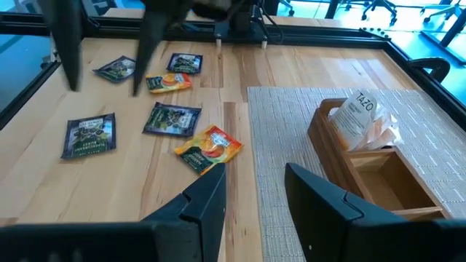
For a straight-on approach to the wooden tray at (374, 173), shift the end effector 16.8 cm to the right and 10.5 cm down.
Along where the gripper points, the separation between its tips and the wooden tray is 17.5 cm.
